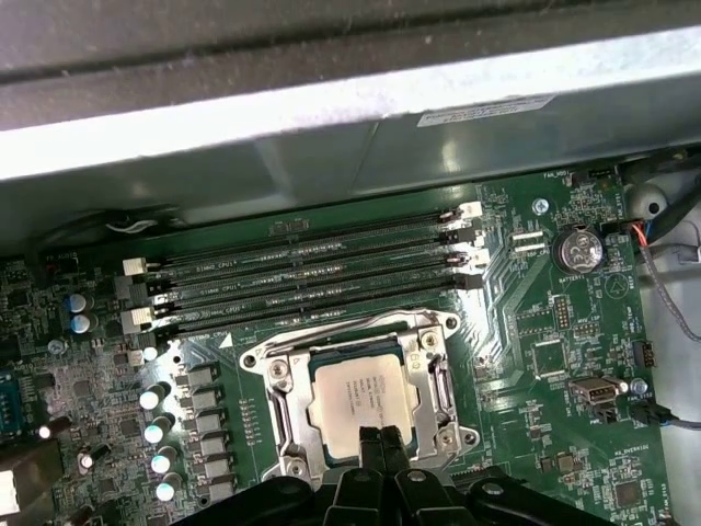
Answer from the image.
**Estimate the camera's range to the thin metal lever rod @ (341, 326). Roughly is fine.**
In this image, the depth of the thin metal lever rod @ (341, 326) is roughly 197 mm.

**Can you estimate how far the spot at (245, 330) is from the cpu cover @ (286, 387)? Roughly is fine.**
As the crow flies, the cpu cover @ (286, 387) to the spot at (245, 330) is 31 mm.

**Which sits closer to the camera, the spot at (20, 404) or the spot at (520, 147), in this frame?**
Between the spot at (20, 404) and the spot at (520, 147), the one that comes first in depth is the spot at (520, 147).

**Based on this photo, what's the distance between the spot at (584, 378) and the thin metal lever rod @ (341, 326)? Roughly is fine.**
The Euclidean distance from the spot at (584, 378) to the thin metal lever rod @ (341, 326) measures 121 mm.

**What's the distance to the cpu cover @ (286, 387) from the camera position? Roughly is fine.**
The camera is separated from the cpu cover @ (286, 387) by 195 mm.

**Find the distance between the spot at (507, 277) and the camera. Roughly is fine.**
The camera sees the spot at (507, 277) at a depth of 205 mm.

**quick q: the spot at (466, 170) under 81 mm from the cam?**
nope

